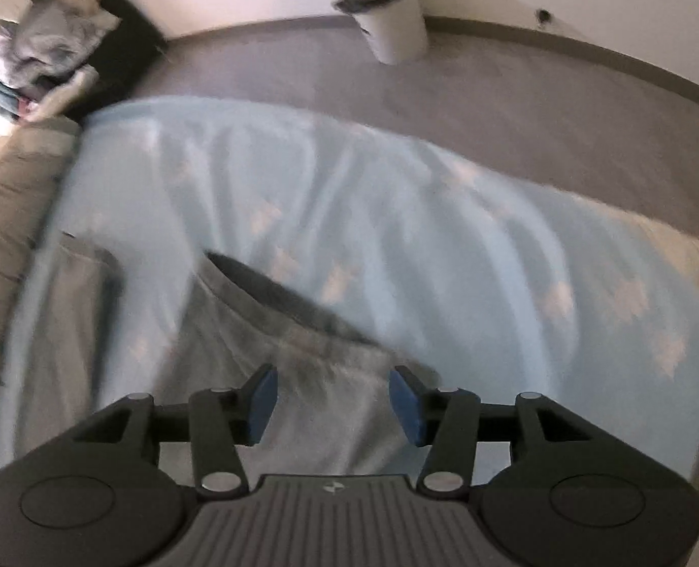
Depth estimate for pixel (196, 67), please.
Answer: 144.9 cm
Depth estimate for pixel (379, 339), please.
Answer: 21.6 cm
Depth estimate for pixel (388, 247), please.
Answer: 23.3 cm
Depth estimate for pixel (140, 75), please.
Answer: 161.6 cm
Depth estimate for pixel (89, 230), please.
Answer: 39.2 cm
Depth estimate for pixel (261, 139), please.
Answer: 32.1 cm
